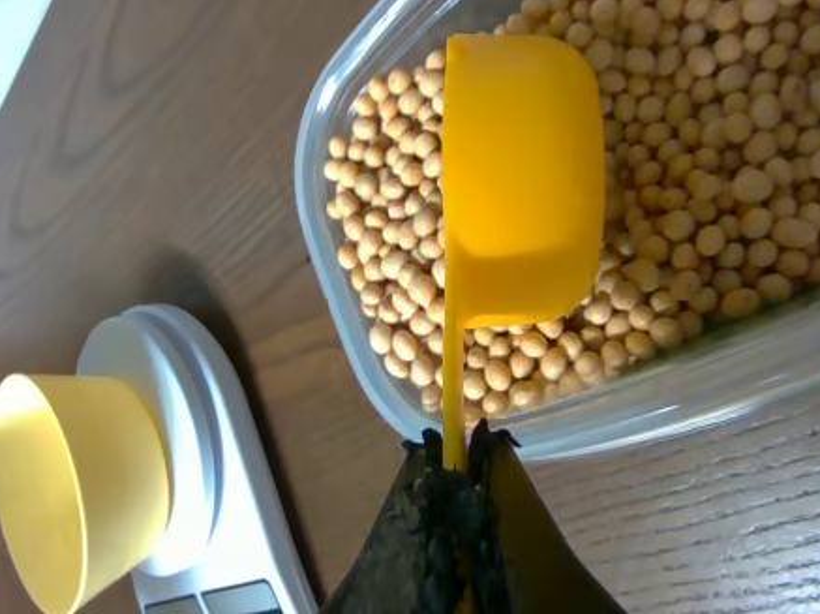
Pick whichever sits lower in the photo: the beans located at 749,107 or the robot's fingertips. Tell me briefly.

In the photo, the robot's fingertips appear lower than the beans located at 749,107.

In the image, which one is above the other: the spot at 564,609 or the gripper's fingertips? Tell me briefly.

In the image, the gripper's fingertips are above the spot at 564,609.

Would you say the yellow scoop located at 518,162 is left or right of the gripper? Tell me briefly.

For the yellow scoop located at 518,162, it's right.

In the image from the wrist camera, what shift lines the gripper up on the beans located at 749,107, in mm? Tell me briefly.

Go 67 mm right and 49 mm up.

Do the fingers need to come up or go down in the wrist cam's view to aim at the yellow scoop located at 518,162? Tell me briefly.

Should be up.

